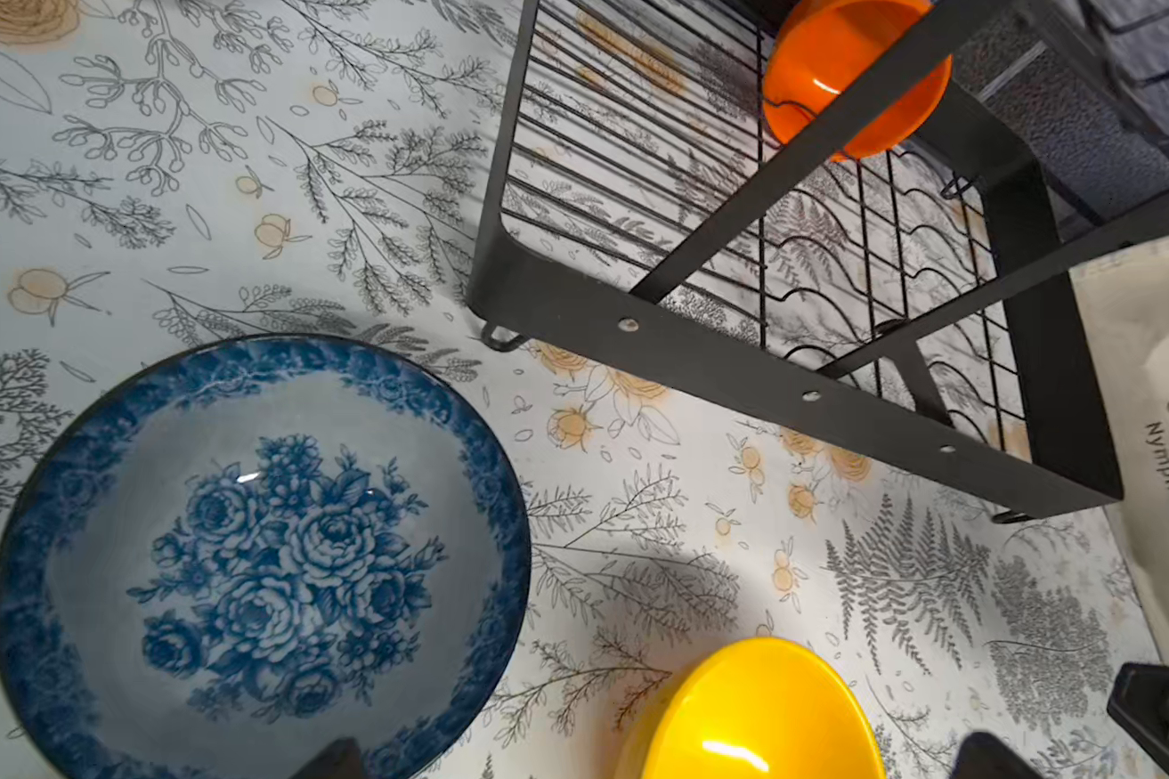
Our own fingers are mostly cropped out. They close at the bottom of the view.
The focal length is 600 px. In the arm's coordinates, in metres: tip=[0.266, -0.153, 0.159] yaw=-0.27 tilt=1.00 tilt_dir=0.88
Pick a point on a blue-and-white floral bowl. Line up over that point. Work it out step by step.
Blue-and-white floral bowl: at (260, 574)
Going straight down, the gripper lands at: (432, 726)
Gap right in the image ≈ -0.061 m
Gap up in the image ≈ 0.042 m
Image right, in the arm's axes = (cos(yaw), sin(yaw)) = (cos(-0.27), sin(-0.27)) = (0.964, -0.267)
Image up, in the arm's axes = (-sin(yaw), cos(yaw)) = (0.267, 0.964)
Move = gap right × image right + gap up × image up = -0.061 × (0.964, -0.267) + 0.042 × (0.267, 0.964) = (-0.048, 0.057) m
Target = tip + move = (0.266, -0.153) + (-0.048, 0.057) = (0.218, -0.096) m
Distance to move = √((-0.048)² + 0.057²) = 0.075 m
Already lined up (within 0.02 m)? 0.075 ≥ 0.02, so no
